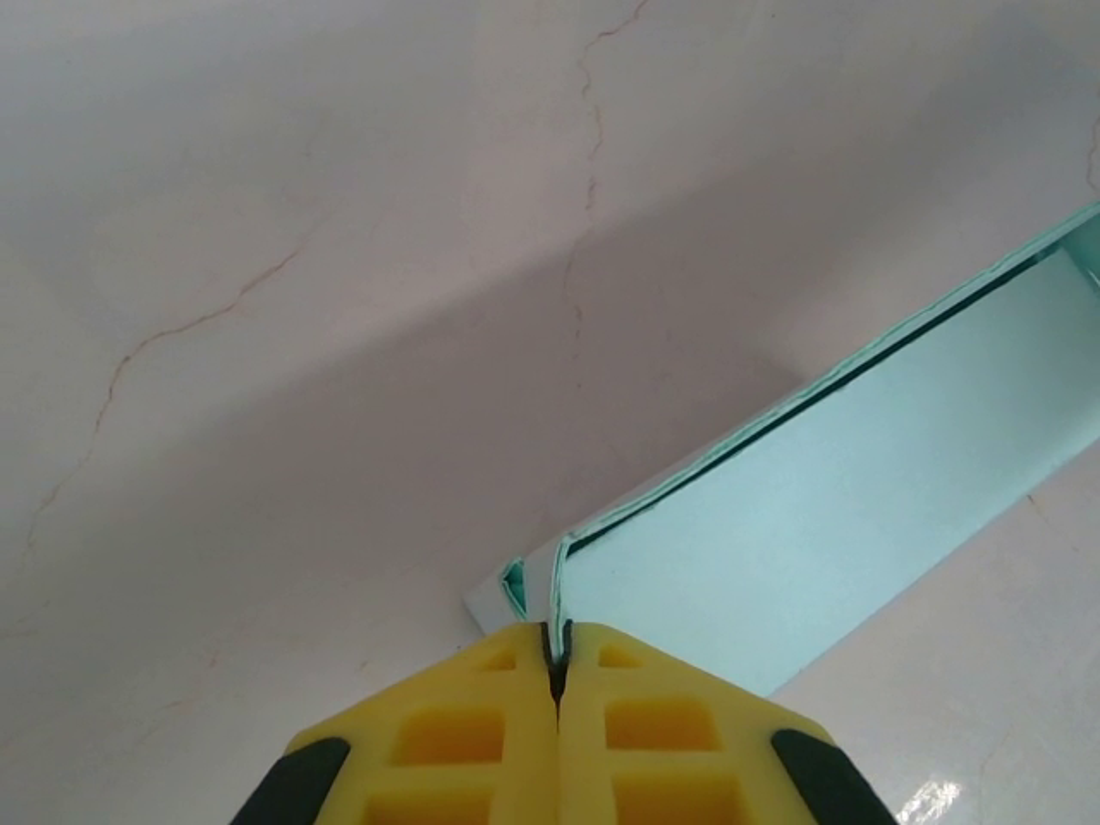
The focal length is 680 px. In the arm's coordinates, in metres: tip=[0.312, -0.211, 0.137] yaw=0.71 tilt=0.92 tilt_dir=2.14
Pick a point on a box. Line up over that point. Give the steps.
Box: at (825, 516)
Spot straight below the gripper: (492, 705)
Gap right in the picture: about 0.059 m
Gap up in the picture: about 0.031 m
Picture right, in the arm's axes = (cos(yaw), sin(yaw)) = (cos(0.71), sin(0.71)) = (0.758, 0.652)
Picture up, in the arm's axes = (-sin(yaw), cos(yaw)) = (-0.652, 0.758)
Move = gap right * picture right + gap up * picture up = 0.059 * (0.758, 0.652) + 0.031 * (-0.652, 0.758) = (0.025, 0.062) m
New position = tip + move = (0.312, -0.211) + (0.025, 0.062) = (0.337, -0.149) m
Length of the move = sqrt(0.025^2 + 0.062^2) = 0.067 m
Lined up to begin with (within 0.02 m)? 0.067 >= 0.02, so no
